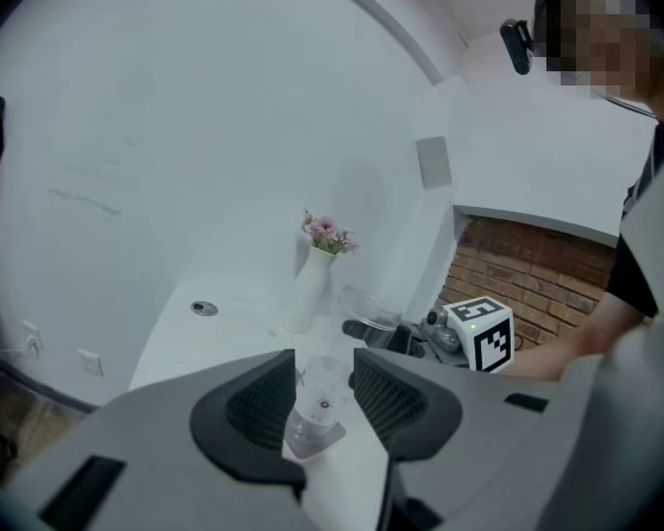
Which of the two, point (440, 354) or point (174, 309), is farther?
point (174, 309)

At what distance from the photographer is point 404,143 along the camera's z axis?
64.8 cm

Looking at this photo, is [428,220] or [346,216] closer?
[346,216]

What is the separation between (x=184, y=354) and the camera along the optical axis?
231 millimetres

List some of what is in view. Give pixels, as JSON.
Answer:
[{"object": "cup", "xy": [322, 392]}]

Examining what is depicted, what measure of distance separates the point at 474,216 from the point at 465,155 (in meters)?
0.303

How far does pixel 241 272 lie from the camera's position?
1.566 feet

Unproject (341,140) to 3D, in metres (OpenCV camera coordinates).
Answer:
(0.033, -0.406, 0.516)

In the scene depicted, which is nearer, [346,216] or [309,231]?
[309,231]

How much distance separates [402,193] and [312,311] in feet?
1.989

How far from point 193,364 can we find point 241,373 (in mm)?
273

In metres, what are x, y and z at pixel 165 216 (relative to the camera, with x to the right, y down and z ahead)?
(-0.403, -0.120, 0.332)

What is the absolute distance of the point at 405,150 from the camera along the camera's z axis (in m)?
0.661

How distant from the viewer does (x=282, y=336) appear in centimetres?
42.0

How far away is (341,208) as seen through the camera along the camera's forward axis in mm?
585

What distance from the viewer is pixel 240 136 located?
370 millimetres

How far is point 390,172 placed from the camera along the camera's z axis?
25.58 inches

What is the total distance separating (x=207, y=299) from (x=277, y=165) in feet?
1.346
